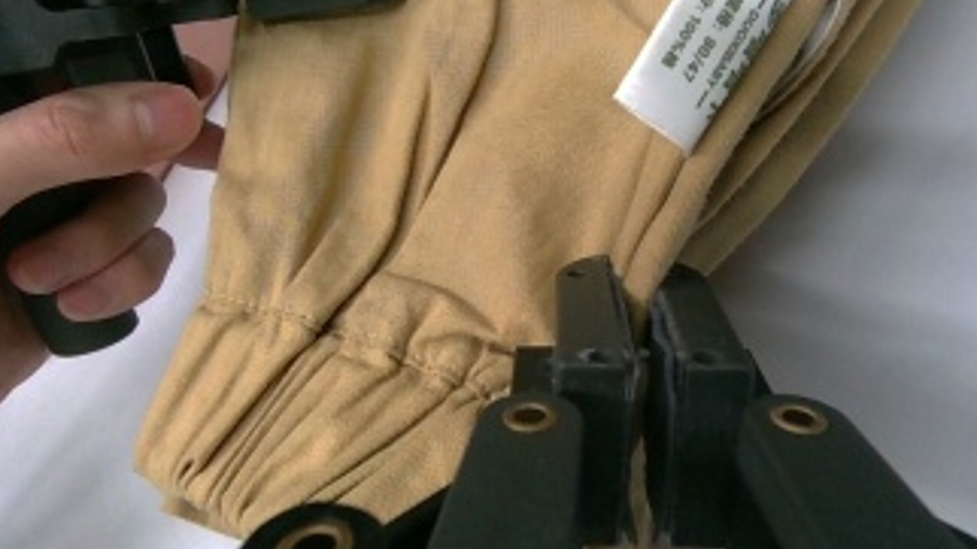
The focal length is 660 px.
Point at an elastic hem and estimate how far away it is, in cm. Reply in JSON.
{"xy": [326, 386], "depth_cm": 13.2}
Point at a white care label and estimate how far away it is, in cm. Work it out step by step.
Location: (705, 34)
Endpoints: (668, 10), (750, 62)
Size in pixels = √((750 − 668)² + (62 − 10)²) = 97 px
Actual size ≈ 1.4 cm
Depth = focal length × actual size ÷ size in pixels = 660 × 1.4 ÷ 97 = 9.5 cm
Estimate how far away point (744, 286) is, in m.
0.150
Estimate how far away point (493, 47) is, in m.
0.143
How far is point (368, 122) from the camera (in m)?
0.157
